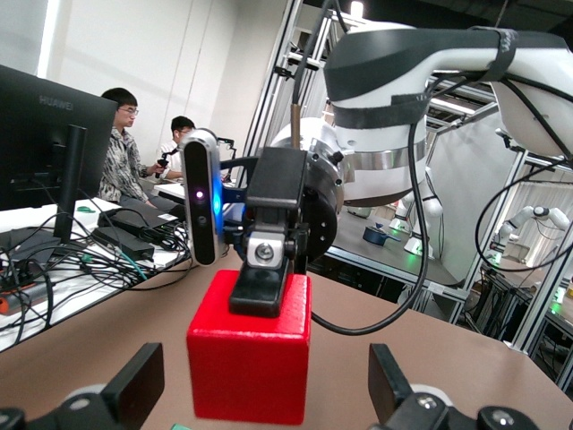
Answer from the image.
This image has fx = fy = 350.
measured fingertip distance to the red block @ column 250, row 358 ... 1.8 cm
